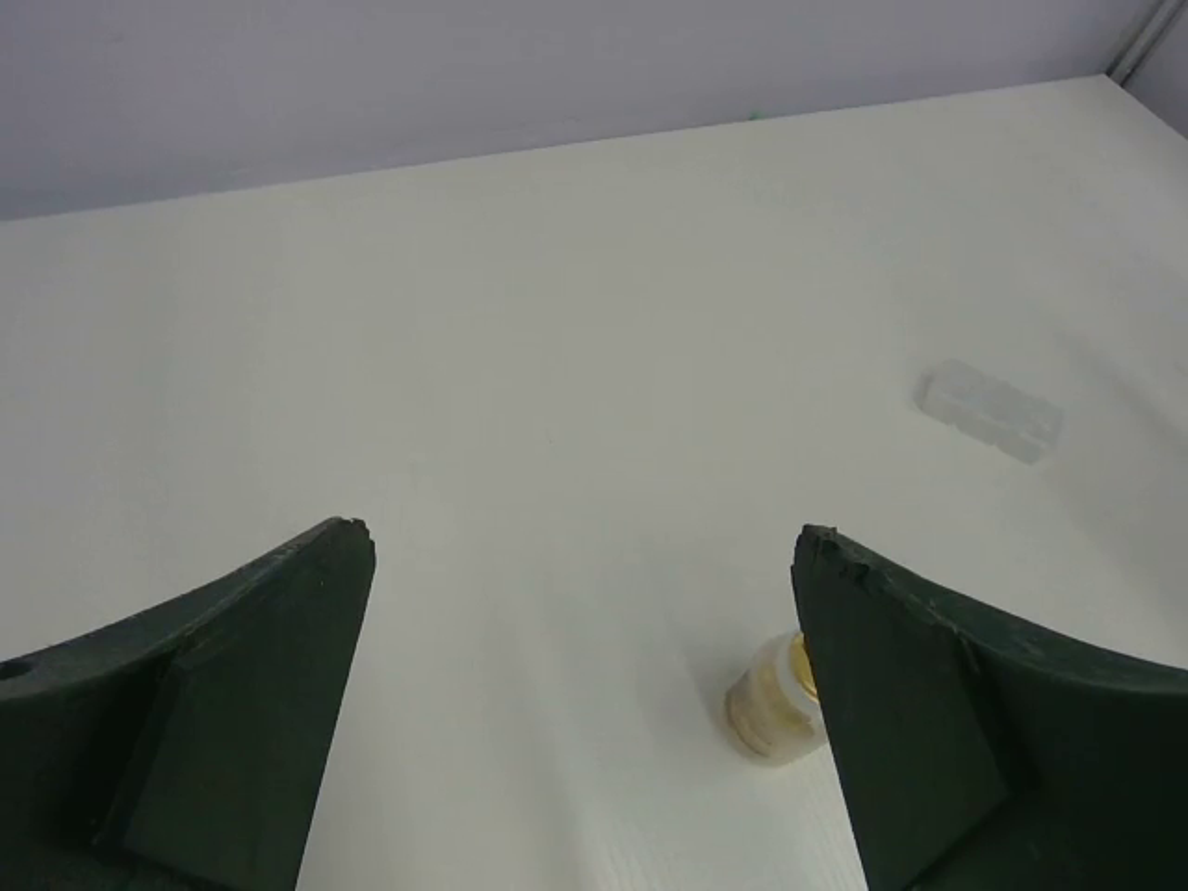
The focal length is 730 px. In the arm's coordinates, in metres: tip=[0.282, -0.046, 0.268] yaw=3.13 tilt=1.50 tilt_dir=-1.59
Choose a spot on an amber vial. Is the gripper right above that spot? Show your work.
Amber vial: pixel (773, 710)
Going straight down, the gripper lands at: (546, 787)
Gap right in the image ≈ 0.099 m
Gap up in the image ≈ 0.021 m
Image right, in the arm's axes = (cos(yaw), sin(yaw)) = (cos(3.13), sin(3.13)) = (-1.000, 0.012)
Image up, in the arm's axes = (-sin(yaw), cos(yaw)) = (-0.012, -1.000)
Move = gap right × image right + gap up × image up = 0.099 × (-1.000, 0.012) + 0.021 × (-0.012, -1.000) = (-0.099, -0.020) m
Target = tip + move = (0.282, -0.046) + (-0.099, -0.020) = (0.183, -0.066) m
Distance to move = √((-0.099)² + (-0.020)²) = 0.101 m
Lined up (within 0.02 m)? 0.101 ≥ 0.02, so no
